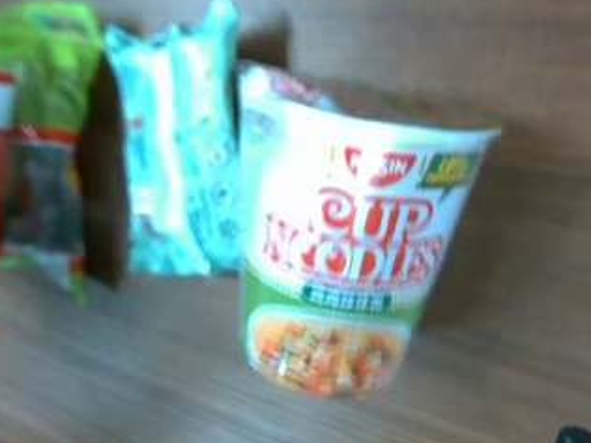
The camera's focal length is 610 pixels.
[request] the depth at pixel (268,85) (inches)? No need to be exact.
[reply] 8
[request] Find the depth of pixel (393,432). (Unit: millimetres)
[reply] 289
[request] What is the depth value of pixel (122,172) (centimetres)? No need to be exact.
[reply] 35
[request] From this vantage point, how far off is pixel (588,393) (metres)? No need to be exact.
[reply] 0.25
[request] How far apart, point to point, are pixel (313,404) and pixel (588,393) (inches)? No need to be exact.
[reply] 5
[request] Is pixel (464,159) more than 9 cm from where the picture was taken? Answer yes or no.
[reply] Yes
